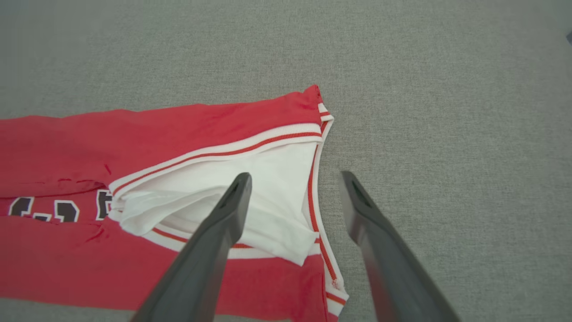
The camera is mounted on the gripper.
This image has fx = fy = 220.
Prompt: Estimate, in the real 3D scene, the distance from the spot at pixel (477, 277) to the spot at pixel (366, 96).
Response: 0.166 meters

Prompt: Checking: how far is the spot at pixel (515, 139) from my camera right now?
Response: 0.186 meters

Prompt: How far is the spot at pixel (64, 149) from me, looking through this camera?
Response: 0.192 meters

